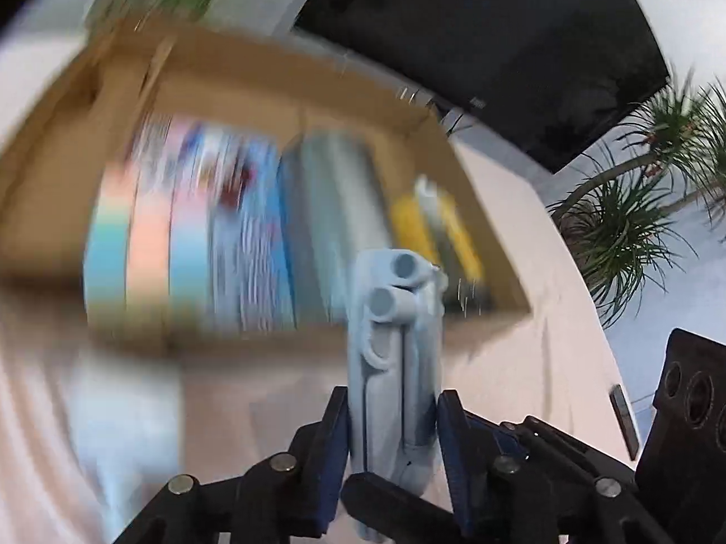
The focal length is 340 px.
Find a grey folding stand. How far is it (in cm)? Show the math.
Pixel: (392, 362)
Edges: (347, 368), (440, 373)
Apparent span = sqrt((440 - 347)^2 + (373 - 368)^2) = 93 px
Real span: about 3.4 cm
Distance = focal length * real span / apparent span = 340 * 3.4 / 93 = 12.4 cm
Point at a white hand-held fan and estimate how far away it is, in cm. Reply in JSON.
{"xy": [118, 412], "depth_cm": 14.4}
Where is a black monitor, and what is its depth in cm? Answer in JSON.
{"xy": [504, 20], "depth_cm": 62.6}
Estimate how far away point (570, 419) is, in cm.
40.9
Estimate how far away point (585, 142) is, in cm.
103.9
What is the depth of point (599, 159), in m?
1.210
